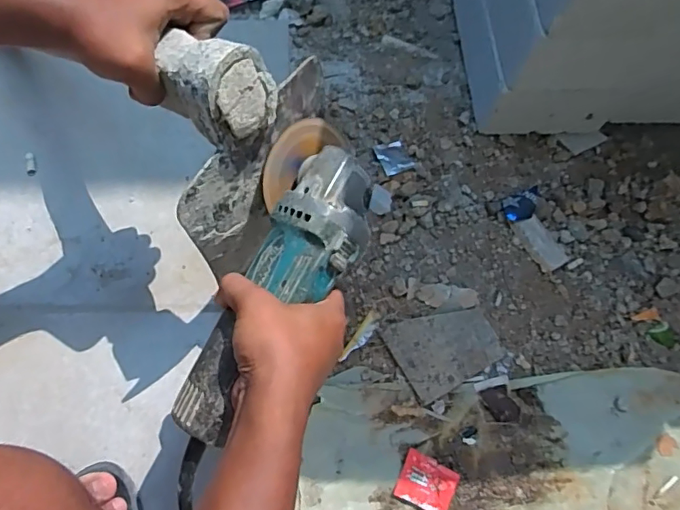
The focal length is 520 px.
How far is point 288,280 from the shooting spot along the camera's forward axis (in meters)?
0.38

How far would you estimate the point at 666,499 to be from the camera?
696 millimetres

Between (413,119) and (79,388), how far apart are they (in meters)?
0.65

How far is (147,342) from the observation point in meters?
0.53

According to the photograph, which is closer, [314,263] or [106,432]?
[314,263]

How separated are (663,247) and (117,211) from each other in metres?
0.81

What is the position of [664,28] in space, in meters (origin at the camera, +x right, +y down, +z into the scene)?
(0.397, -0.278, 0.716)

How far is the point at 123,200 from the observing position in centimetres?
58.3

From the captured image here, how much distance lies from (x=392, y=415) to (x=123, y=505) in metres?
0.36

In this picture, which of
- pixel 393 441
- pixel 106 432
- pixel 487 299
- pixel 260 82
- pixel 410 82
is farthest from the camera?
pixel 410 82

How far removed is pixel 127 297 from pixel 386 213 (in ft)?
1.36

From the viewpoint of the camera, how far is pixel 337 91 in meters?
0.88

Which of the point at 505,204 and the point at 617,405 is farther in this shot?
the point at 505,204

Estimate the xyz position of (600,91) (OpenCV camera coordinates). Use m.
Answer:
(0.372, -0.234, 0.819)

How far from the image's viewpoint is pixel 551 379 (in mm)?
739

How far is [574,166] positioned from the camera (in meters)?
0.89

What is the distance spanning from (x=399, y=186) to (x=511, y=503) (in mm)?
469

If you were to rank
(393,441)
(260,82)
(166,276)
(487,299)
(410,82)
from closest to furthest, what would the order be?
(260,82)
(166,276)
(393,441)
(487,299)
(410,82)

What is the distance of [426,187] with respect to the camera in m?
0.84

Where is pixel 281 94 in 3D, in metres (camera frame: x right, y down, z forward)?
(-0.045, -0.118, 0.390)

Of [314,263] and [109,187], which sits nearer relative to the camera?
[314,263]

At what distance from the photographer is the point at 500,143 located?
2.910 feet

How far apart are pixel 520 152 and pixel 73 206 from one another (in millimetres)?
681
